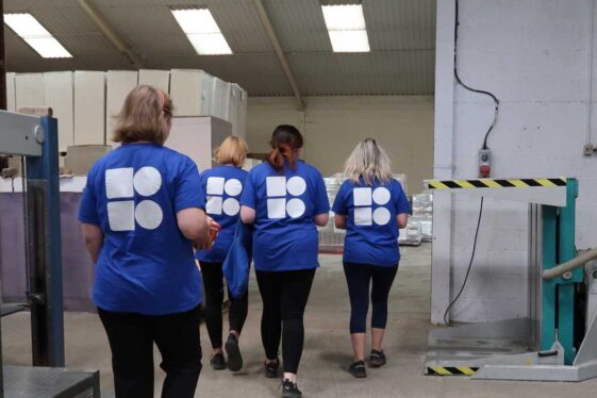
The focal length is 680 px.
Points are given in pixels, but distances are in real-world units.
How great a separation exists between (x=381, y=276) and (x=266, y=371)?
0.98m

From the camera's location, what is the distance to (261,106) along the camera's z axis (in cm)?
1504

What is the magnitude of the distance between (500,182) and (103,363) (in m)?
2.99

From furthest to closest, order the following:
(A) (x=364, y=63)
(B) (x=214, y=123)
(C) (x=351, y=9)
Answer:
(A) (x=364, y=63), (C) (x=351, y=9), (B) (x=214, y=123)

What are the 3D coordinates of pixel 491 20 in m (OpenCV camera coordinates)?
(1.67, -1.54, 5.92)

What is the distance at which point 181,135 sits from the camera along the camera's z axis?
721 cm

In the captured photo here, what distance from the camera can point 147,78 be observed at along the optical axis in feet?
25.7

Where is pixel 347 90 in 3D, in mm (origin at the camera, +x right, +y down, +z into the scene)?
(1038, -2232, 14325)

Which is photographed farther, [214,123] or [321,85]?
[321,85]

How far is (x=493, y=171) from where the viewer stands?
5.86m

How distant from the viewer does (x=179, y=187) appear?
8.46ft

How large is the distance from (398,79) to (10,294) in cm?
896

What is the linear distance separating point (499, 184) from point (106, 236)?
2668mm

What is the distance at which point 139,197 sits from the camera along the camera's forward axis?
2.54 meters

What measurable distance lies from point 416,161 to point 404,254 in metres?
3.72

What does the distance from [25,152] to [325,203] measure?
1.72 meters

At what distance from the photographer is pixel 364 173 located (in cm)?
430

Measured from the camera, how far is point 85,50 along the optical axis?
12536 millimetres

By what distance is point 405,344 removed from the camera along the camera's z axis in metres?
5.26

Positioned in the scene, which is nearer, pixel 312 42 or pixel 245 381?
pixel 245 381

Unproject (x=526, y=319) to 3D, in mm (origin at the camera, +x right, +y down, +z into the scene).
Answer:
(1825, 964, 5270)

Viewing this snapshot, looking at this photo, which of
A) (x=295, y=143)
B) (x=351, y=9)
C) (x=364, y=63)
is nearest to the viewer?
(x=295, y=143)
